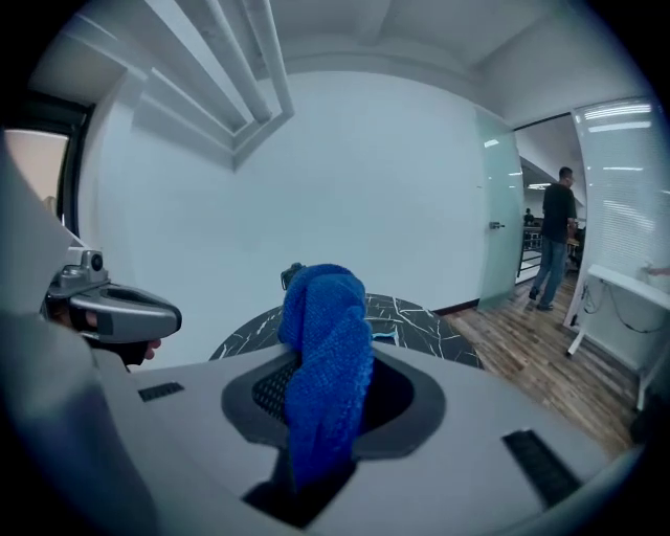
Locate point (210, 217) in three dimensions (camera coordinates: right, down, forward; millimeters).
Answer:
(-836, -321, 874)

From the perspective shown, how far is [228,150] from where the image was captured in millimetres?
1020

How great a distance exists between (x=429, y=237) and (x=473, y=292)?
964 mm

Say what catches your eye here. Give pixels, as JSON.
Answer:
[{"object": "blue cloth", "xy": [328, 361]}]

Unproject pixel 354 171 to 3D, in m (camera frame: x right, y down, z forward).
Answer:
(0.154, -0.761, 1.163)

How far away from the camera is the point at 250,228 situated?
1.21 m

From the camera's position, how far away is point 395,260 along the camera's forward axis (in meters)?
1.35

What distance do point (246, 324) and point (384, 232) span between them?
3.866 ft

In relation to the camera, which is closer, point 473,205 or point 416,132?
point 416,132

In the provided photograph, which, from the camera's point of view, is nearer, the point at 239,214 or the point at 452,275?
the point at 239,214

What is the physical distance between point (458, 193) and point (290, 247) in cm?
167.5

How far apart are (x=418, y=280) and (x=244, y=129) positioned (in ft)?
7.06

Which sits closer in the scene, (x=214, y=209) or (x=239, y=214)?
(x=214, y=209)

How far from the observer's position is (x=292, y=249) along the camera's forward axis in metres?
1.27

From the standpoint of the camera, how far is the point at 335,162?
1141 mm

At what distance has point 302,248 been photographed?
4.180ft

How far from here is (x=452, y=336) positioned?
0.41m

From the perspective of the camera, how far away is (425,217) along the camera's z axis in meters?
1.28
